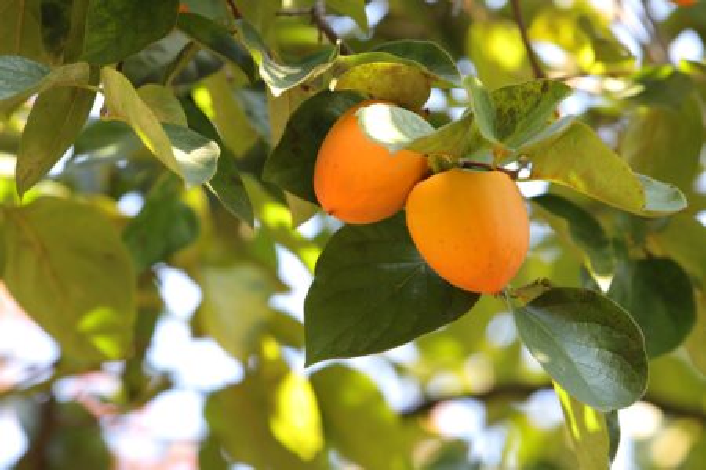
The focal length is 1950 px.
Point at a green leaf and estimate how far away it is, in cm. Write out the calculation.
Position in the image: (375, 293)
Edges: (305, 317), (477, 295)
Span in pixels = √((477 − 305)² + (317 − 295)²) = 173 px
Actual span ≈ 9.9 cm
Depth = focal length × actual span / span in pixels = 1950 × 9.9 / 173 = 111.6 cm
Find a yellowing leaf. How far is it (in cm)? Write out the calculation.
Position in the image: (157, 135)
Edges: (101, 77), (212, 176)
Span in pixels = √((212 − 101)² + (176 − 77)²) = 149 px
Actual span ≈ 7.2 cm
Depth = focal length × actual span / span in pixels = 1950 × 7.2 / 149 = 94.2 cm
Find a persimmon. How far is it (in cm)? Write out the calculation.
Position in the image: (469, 227)
Edges: (427, 179), (513, 276)
Span in pixels = √((513 − 427)² + (276 − 179)²) = 130 px
Actual span ≈ 6.5 cm
Depth = focal length × actual span / span in pixels = 1950 × 6.5 / 130 = 97.5 cm
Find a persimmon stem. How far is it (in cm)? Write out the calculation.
Position in the image: (488, 166)
Edges: (458, 162), (518, 173)
Span in pixels = √((518 − 458)² + (173 − 162)²) = 61 px
Actual span ≈ 3.1 cm
Depth = focal length × actual span / span in pixels = 1950 × 3.1 / 61 = 99.1 cm
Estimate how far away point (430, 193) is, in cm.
97.0
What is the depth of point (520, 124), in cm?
98.3
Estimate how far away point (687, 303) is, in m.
1.278
